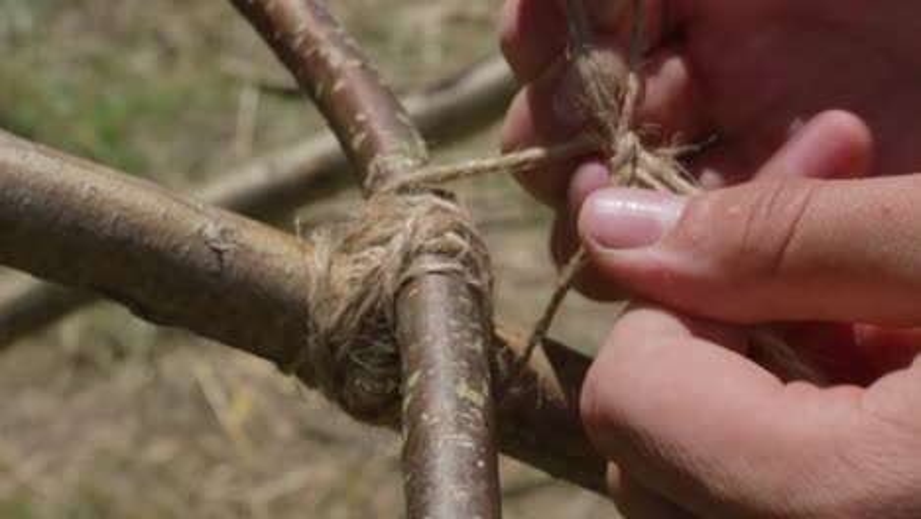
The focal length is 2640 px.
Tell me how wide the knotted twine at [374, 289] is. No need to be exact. Approximately 1 inch
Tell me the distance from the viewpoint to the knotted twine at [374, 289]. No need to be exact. Approximately 15 inches
